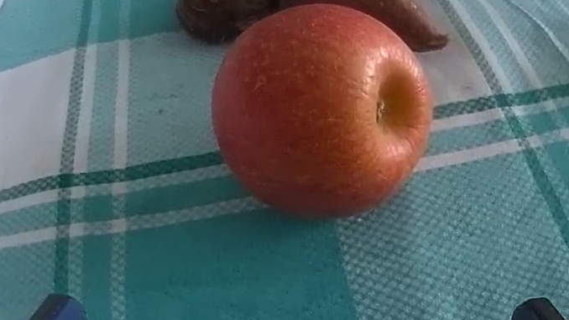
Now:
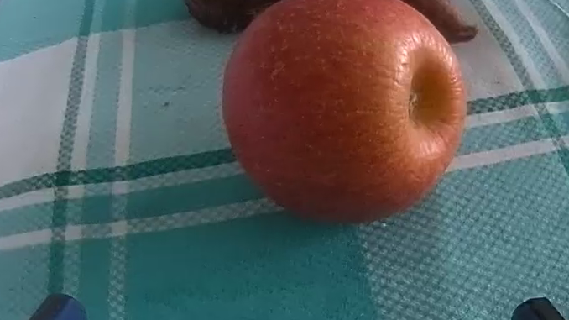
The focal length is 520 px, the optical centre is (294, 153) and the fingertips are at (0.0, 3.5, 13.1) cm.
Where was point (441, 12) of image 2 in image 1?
[413, 23]
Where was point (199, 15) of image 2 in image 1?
[189, 27]
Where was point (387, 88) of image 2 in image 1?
[356, 98]
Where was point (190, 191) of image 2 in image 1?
[183, 190]
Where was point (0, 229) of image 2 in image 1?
[8, 228]
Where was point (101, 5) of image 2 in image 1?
[97, 16]
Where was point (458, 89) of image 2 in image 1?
[423, 97]
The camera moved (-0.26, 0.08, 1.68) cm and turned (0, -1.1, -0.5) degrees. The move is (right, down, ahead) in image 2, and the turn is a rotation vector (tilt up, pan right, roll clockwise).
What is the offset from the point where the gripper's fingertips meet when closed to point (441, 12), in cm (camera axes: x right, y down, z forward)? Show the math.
In image 1: (413, 23)
Lens distortion: too large to triangulate
Depth ≈ 19.1 cm
Right of the camera ≈ 5.7 cm
Down from the camera ≈ -5.5 cm
From the fingertips = (right, down, depth) − fingertips = (5.7, -5.5, 19.1) − (0.0, 3.5, 13.1) = (5.7, -9.0, 6.0) cm
Would the fingertips close on that exact spot? no
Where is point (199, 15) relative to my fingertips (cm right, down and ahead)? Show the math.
In image 1: (189, 27)
Lens distortion: small
Corrected for the turn = (189, 27) rotated by (0, 1.1, 0.5) degrees = (200, 27)
Shift in y = 27 − 15 = 12 px
Pixels from centre = 27 − 153 = -126 px
Depth = (focal length × move down − pixels from centre × move ahead) / shift = (520 × 0.08 − (-126) × 1.68) / 12 = (41.6 − (-211.68)) / 12 = 253.28 / 12 = 21.1 cm
Right of the camera ≈ -4.0 cm
Down from the camera ≈ -5.8 cm
From the fingertips = (right, down, depth) − fingertips = (-4.0, -5.8, 21.1) − (0.0, 3.5, 13.1) = (-4.0, -9.3, 8.0) cm
Would the fingertips close on that exact spot? no
